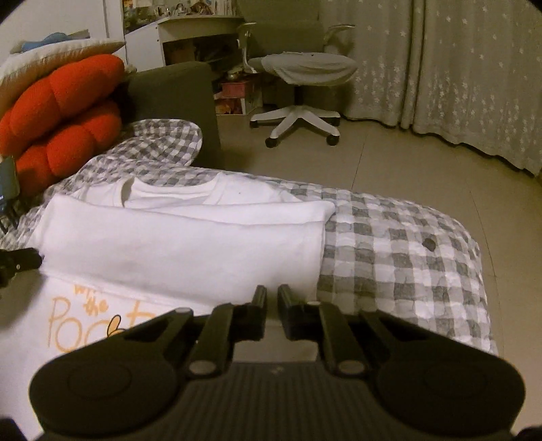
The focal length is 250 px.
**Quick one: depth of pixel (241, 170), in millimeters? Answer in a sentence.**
Pixel (241, 170) has a depth from the camera of 1125 mm.

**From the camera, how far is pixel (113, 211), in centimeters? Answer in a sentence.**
The estimated depth of pixel (113, 211) from the camera is 24.7 cm.

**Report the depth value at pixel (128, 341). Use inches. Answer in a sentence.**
Relative to the camera, pixel (128, 341) sits at a depth of 2.4 in.

